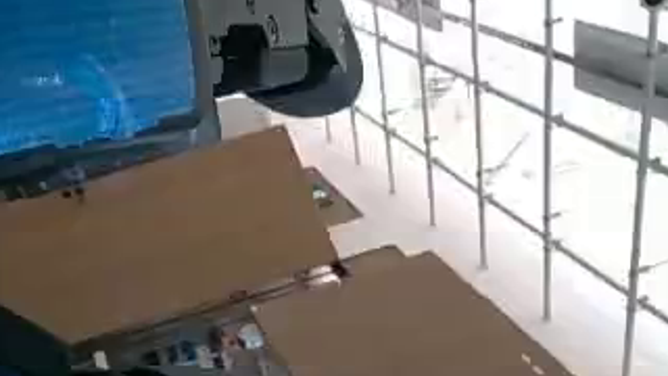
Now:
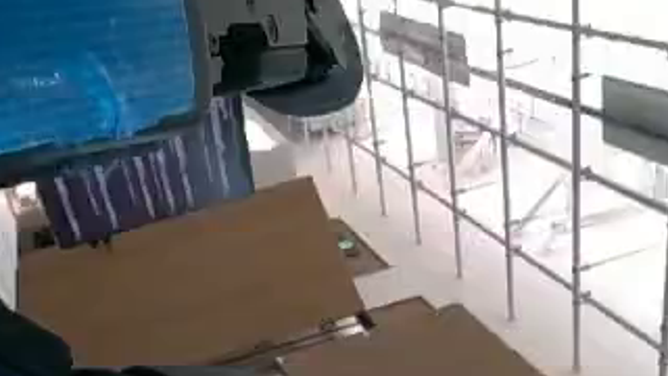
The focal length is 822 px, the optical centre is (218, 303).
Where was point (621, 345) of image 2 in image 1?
[590, 292]
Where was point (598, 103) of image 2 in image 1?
[570, 48]
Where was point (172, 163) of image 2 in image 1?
hidden
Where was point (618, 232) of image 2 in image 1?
[589, 180]
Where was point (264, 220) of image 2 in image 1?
[235, 170]
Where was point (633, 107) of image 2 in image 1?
[605, 53]
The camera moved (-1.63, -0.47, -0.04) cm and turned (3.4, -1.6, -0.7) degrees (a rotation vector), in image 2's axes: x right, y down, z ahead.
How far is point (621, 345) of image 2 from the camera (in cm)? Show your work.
In image 1: (590, 292)
Lens distortion: small
With the camera's turn undone = (590, 292) rotated by (-3.4, 1.6, 0.7) degrees = (618, 346)
Disparity in x = 618 - 621 = -3 px, too small to triangulate
Depth ≈ 356.1 cm
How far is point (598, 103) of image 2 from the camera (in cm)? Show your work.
In image 1: (570, 48)
Lens distortion: small
With the camera's turn undone = (570, 48) rotated by (-3.4, 1.6, 0.7) degrees = (594, 102)
Disparity in x = 594 - 598 = -4 px, too small to triangulate
Depth ≈ 337.4 cm
